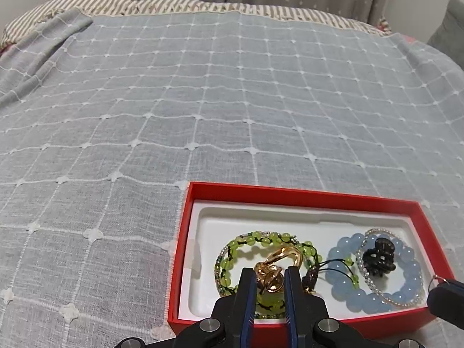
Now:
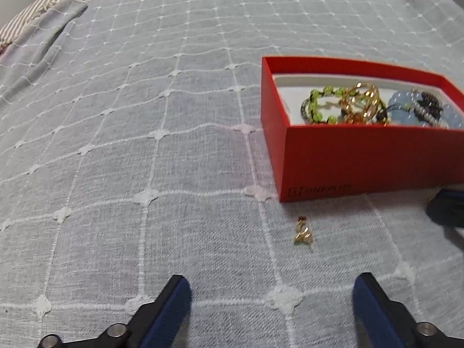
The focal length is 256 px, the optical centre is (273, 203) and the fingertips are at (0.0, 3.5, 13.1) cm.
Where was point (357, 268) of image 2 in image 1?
out of view
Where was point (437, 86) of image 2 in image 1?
[406, 215]
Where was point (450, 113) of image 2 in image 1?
[410, 259]
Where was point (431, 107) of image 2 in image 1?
[382, 260]
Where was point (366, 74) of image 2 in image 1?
[316, 205]
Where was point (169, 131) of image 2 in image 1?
[103, 234]
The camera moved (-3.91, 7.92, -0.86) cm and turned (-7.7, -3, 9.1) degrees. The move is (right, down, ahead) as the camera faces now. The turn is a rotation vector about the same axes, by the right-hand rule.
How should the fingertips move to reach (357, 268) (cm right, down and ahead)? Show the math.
Match in image 1: out of view, so can't triangulate
Depth ≈ 12.6 cm
Right of the camera ≈ 4.4 cm
Down from the camera ≈ 3.4 cm
Offset = (right, down, depth) - fingertips = (4.4, 3.4, 12.6) - (0.0, 3.5, 13.1) = (4.4, -0.1, -0.5) cm
Between the fingers? maybe
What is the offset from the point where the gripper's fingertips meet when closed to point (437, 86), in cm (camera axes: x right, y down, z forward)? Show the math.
Match in image 1: (406, 215)
Lens distortion: too large to triangulate
Depth ≈ 18.7 cm
Right of the camera ≈ 15.6 cm
Down from the camera ≈ -11.1 cm
Offset = (right, down, depth) - fingertips = (15.6, -11.1, 18.7) - (0.0, 3.5, 13.1) = (15.6, -14.6, 5.6) cm
Between the fingers? no
